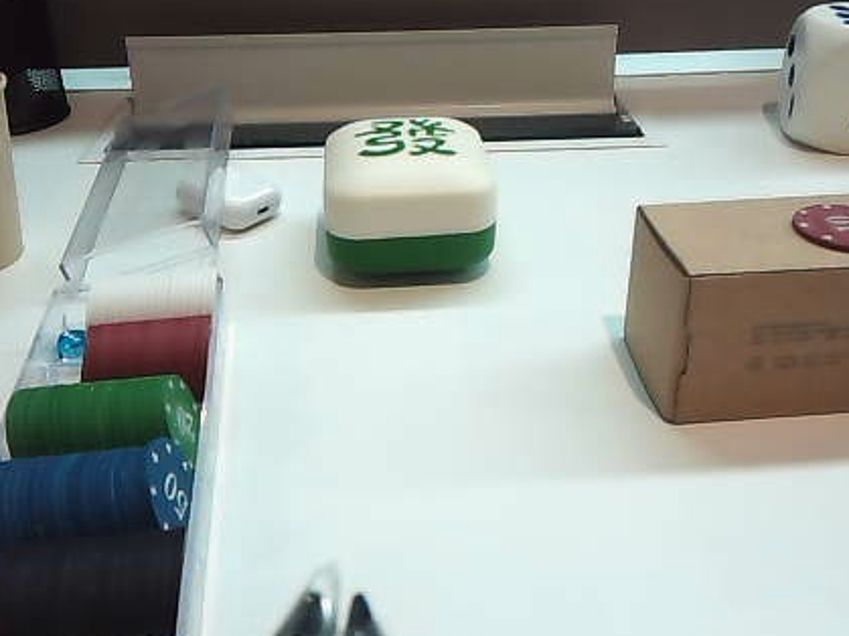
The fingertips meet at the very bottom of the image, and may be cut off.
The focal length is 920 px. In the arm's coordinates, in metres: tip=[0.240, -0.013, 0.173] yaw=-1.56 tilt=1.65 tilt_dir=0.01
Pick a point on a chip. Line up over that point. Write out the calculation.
Chip: at (833, 225)
Spot straight below the gripper: below the image
Error right in the image ≈ 0.166 m
Error up in the image ≈ 0.271 m
Image right, in the arm's axes = (cos(yaw), sin(yaw)) = (cos(-1.56), sin(-1.56)) = (0.011, -1.000)
Image up, in the arm's axes = (-sin(yaw), cos(yaw)) = (1.000, 0.011)
Move = error right × image right + error up × image up = 0.166 × (0.011, -1.000) + 0.271 × (1.000, 0.011) = (0.273, -0.163) m
Target = tip + move = (0.240, -0.013) + (0.273, -0.163) = (0.513, -0.176) m
Distance to move = √(0.273² + (-0.163)²) = 0.318 m
Already lined up (within 0.02 m)? 0.318 ≥ 0.02, so no
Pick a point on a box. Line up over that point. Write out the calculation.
Box: at (752, 321)
Spot straight below the gripper: below the image
Error right in the image ≈ 0.127 m
Error up in the image ≈ 0.240 m
Image right, in the arm's axes = (cos(yaw), sin(yaw)) = (cos(-1.56), sin(-1.56)) = (0.011, -1.000)
Image up, in the arm's axes = (-sin(yaw), cos(yaw)) = (1.000, 0.011)
Move = error right × image right + error up × image up = 0.127 × (0.011, -1.000) + 0.240 × (1.000, 0.011) = (0.241, -0.124) m
Target = tip + move = (0.240, -0.013) + (0.241, -0.124) = (0.481, -0.137) m
Distance to move = √(0.241² + (-0.124)²) = 0.271 m
Already lined up (within 0.02 m)? 0.271 ≥ 0.02, so no
